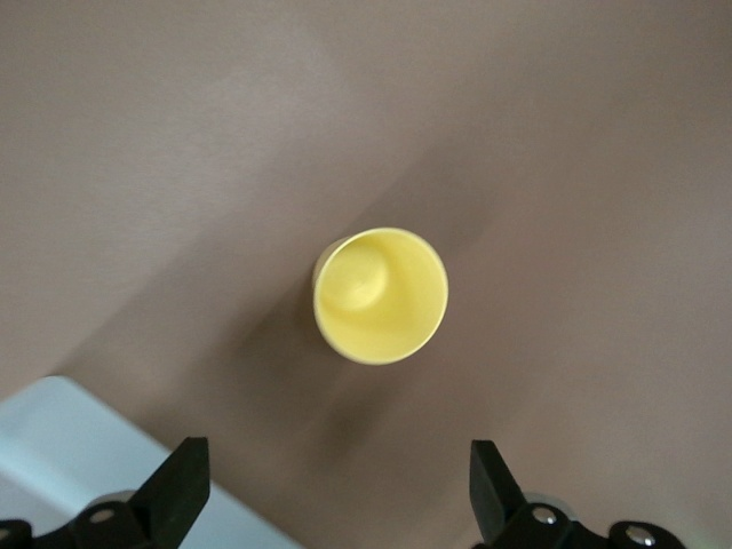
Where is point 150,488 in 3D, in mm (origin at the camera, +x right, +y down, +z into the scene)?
(-58, 55, 116)

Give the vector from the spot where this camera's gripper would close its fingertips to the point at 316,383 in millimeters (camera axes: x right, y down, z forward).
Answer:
(-30, 16, 167)

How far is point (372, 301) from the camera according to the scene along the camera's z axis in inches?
12.76

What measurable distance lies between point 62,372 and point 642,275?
45.9 centimetres

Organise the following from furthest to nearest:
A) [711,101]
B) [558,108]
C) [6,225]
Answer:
1. [711,101]
2. [558,108]
3. [6,225]

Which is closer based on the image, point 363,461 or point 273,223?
point 273,223

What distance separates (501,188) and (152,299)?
265mm

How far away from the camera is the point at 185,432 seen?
12.24 inches

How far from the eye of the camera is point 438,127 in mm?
322

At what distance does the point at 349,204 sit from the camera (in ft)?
1.03

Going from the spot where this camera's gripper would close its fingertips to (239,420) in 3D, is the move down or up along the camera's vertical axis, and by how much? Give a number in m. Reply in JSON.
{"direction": "down", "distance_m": 0.040}

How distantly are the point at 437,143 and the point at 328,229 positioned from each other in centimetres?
10.2

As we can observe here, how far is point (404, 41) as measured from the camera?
1.002 feet

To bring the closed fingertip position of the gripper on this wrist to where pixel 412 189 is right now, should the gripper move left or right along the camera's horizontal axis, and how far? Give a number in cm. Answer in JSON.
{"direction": "right", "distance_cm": 4.2}

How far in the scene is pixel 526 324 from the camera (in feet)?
1.22

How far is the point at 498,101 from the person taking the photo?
33.0 cm

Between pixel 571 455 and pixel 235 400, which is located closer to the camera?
pixel 235 400

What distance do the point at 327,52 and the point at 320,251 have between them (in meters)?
0.13

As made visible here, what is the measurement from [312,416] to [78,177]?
0.22m

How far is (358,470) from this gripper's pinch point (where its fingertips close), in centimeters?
20.5

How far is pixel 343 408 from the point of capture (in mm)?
340

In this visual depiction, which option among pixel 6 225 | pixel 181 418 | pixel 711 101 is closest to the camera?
pixel 6 225

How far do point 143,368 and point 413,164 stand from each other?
0.23m

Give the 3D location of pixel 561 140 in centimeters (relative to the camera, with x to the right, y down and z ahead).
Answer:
(15.1, -11.0, 34.8)

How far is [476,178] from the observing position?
0.34 meters

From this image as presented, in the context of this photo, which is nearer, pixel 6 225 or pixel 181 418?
pixel 6 225

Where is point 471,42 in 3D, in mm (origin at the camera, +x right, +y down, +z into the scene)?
(74, -170, 317)
